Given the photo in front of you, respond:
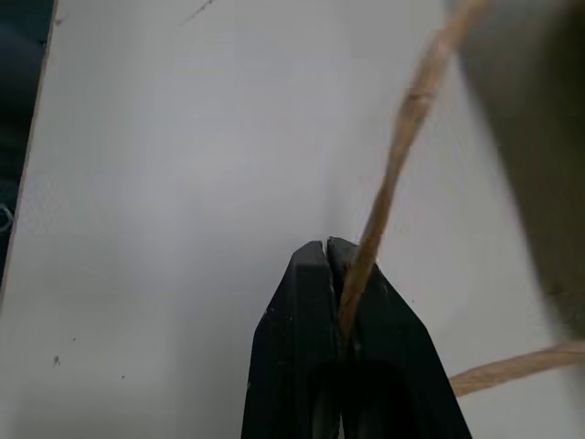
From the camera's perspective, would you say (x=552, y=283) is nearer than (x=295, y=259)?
No

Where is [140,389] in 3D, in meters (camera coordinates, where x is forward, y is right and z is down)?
(0.099, -0.040, 0.046)

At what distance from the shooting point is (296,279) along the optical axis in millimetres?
72

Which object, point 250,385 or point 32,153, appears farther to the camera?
point 32,153

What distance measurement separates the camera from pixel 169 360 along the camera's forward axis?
0.331 feet

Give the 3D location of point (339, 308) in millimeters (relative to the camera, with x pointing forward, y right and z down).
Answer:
(68, 10, 17)

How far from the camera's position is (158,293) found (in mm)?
106

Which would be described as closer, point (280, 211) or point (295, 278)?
point (295, 278)

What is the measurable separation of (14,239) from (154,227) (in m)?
0.042

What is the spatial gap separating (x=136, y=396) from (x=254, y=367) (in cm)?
5.6

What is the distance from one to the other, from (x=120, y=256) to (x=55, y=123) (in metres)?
0.052

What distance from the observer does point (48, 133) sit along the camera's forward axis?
0.388 ft

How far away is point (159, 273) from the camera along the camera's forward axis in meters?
0.108

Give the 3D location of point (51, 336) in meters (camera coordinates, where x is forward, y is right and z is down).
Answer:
(0.102, -0.067, 0.033)

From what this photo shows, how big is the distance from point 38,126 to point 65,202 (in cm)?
2.9

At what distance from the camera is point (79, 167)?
0.116 m

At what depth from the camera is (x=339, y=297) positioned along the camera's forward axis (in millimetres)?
70

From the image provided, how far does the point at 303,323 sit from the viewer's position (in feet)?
0.211

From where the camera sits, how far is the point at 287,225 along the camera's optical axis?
11.2 cm

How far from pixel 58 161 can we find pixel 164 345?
0.224ft
